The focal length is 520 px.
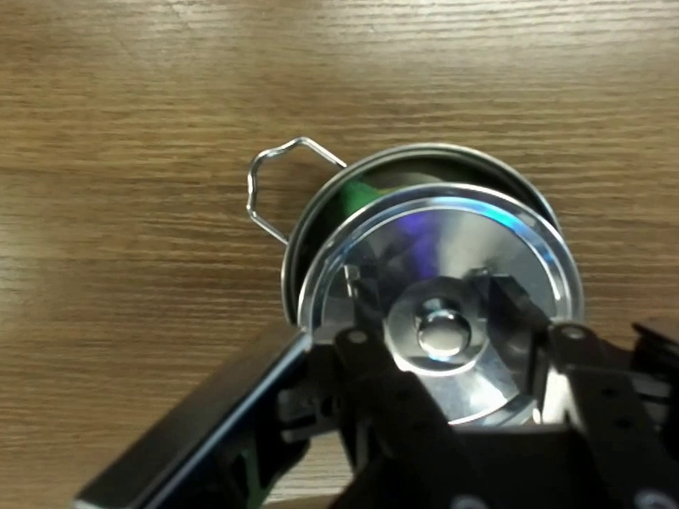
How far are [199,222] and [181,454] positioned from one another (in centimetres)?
13.9

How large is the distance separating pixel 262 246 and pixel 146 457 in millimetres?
134

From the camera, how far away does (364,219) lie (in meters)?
0.174

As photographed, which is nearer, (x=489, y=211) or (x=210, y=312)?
(x=489, y=211)

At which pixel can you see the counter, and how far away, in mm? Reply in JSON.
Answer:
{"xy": [112, 213], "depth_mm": 215}

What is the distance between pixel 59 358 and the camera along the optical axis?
23.1cm

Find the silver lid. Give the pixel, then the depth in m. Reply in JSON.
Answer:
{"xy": [445, 272], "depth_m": 0.173}

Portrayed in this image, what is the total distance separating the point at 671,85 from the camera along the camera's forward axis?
0.621 feet

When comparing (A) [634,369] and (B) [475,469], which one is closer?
(B) [475,469]

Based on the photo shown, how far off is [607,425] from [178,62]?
18.6 cm

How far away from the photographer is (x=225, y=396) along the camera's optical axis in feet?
0.331

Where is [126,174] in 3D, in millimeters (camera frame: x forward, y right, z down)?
(211, -85, -32)

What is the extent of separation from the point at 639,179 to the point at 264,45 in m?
0.152

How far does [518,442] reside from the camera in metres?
0.092

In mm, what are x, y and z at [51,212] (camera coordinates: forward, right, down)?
(216, -117, -17)

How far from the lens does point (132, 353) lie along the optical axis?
22.9 centimetres

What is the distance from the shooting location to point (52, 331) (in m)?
0.228

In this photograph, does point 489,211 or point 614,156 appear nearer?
point 489,211

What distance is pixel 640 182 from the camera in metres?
0.198
